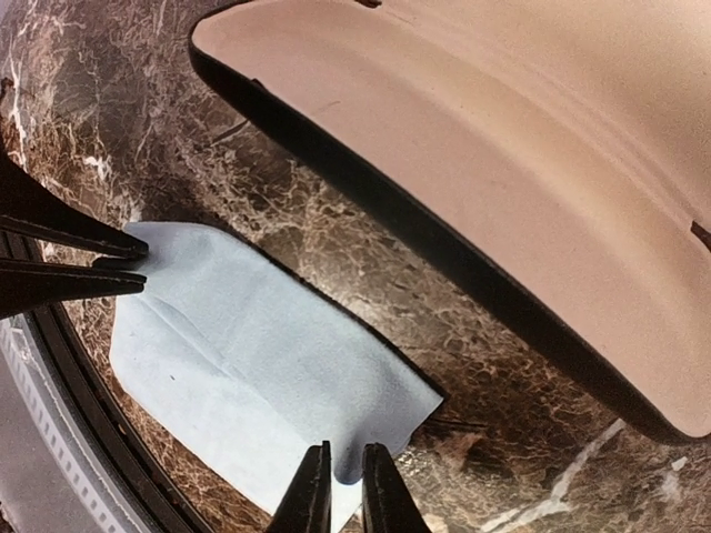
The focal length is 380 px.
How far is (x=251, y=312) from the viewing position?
4.99 inches

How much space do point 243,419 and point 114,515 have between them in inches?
6.14

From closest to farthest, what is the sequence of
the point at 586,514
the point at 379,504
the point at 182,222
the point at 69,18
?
the point at 379,504, the point at 586,514, the point at 182,222, the point at 69,18

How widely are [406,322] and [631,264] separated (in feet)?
0.217

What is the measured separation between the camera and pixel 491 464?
10.2 cm

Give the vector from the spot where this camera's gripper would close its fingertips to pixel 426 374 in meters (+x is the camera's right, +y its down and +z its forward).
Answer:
(0.024, -0.020, 0.015)

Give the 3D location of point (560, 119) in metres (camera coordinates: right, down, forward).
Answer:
(0.055, -0.038, 0.082)

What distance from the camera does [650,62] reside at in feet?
0.217

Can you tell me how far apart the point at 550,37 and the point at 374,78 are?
0.168 feet

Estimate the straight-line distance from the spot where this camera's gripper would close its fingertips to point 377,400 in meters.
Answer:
0.023

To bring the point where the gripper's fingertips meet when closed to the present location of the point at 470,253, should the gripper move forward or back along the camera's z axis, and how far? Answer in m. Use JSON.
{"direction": "back", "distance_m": 0.038}

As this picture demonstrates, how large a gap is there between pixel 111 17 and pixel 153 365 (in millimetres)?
196

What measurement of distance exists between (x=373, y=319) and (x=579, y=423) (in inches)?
2.82

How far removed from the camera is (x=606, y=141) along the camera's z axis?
0.078 metres

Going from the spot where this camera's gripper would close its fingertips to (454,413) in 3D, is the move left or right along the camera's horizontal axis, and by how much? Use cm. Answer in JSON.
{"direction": "right", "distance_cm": 3.3}

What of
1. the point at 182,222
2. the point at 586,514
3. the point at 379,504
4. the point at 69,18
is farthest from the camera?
the point at 69,18

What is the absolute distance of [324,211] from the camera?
0.385 ft

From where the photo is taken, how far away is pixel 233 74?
0.068m

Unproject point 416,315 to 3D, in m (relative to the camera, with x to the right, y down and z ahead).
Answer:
(0.021, 0.014, 0.109)

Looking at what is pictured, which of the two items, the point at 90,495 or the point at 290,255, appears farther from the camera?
the point at 90,495

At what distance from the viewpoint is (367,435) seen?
11.2 centimetres

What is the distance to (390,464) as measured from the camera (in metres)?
0.079

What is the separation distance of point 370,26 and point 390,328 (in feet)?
0.300

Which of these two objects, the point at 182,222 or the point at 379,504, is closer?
the point at 379,504

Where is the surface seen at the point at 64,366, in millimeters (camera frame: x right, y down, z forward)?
(-172, 61, 185)

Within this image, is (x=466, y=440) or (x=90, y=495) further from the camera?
(x=90, y=495)

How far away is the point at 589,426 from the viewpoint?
0.298ft
